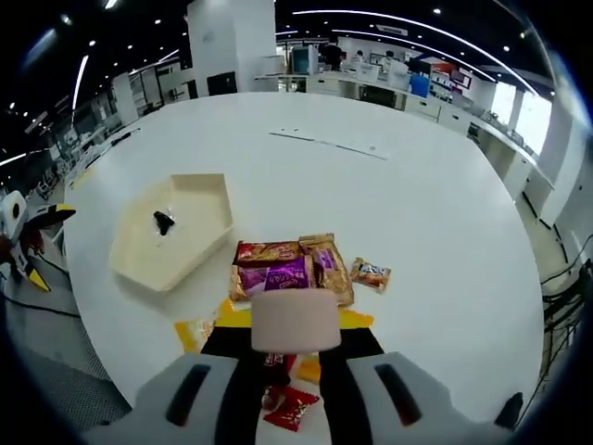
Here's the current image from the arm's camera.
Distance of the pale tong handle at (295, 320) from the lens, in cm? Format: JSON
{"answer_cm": 5.6}
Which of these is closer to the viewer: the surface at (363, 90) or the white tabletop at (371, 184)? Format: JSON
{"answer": "white tabletop at (371, 184)"}
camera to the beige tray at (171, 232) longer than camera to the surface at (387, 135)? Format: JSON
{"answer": false}
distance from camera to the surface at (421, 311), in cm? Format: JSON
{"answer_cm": 16.4}
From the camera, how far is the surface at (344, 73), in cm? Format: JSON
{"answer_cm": 194.7}
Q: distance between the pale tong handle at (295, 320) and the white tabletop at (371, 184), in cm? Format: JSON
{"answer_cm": 30.1}
